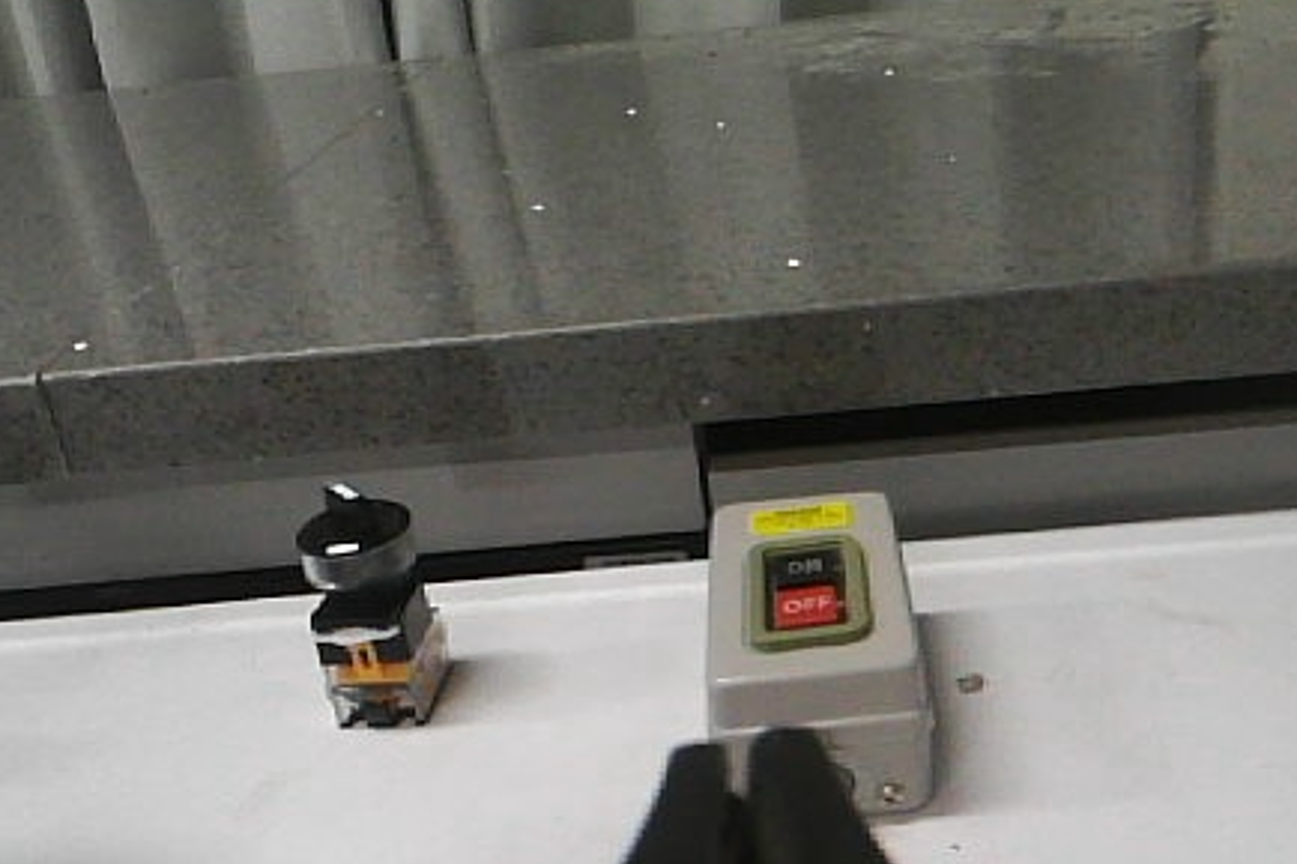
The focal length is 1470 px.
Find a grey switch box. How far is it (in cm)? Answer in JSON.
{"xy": [811, 614], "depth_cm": 39.7}
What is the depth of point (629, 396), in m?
0.509
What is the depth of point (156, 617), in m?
0.544
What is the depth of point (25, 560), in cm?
55.3
